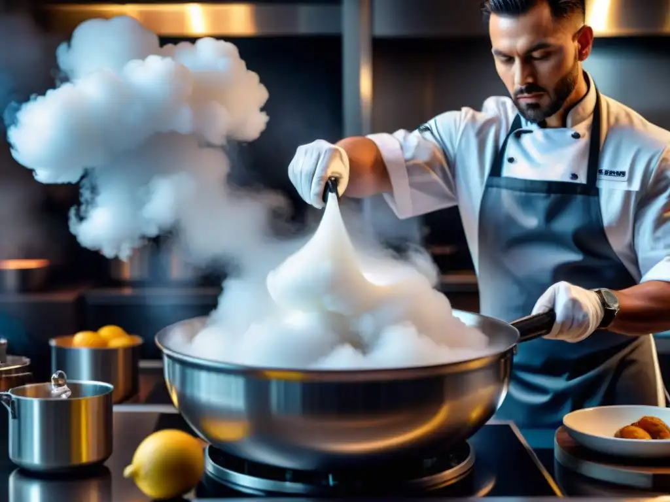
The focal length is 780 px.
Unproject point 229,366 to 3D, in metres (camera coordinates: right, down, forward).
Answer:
(-0.14, 0.15, 1.03)

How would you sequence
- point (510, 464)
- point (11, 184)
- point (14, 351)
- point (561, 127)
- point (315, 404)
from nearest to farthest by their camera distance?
point (315, 404) < point (510, 464) < point (561, 127) < point (14, 351) < point (11, 184)

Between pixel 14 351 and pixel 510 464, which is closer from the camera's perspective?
pixel 510 464

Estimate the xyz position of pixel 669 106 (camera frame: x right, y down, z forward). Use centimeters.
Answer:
(145, -63, 338)

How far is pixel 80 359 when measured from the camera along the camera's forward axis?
1.82 metres

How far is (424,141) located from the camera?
2074 mm

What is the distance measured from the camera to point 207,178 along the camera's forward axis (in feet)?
6.08

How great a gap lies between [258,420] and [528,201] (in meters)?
1.15

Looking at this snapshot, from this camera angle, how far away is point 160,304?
10.3 ft

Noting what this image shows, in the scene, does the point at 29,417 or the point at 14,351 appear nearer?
the point at 29,417

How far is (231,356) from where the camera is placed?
1220 mm

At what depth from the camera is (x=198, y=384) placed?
108 cm

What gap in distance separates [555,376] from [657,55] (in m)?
2.00

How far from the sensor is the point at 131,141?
1620 mm

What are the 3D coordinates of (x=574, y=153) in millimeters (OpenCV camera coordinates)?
(589, -241, 1916)

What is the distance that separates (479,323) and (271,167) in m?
2.22

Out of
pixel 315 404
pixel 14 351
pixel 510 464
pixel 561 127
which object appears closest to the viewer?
pixel 315 404

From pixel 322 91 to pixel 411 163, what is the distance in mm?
1517

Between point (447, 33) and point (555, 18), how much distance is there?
136 cm

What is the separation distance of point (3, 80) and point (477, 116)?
205 centimetres

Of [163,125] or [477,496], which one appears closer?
[477,496]

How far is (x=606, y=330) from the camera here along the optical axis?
1932mm

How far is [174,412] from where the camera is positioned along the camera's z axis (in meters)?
1.53
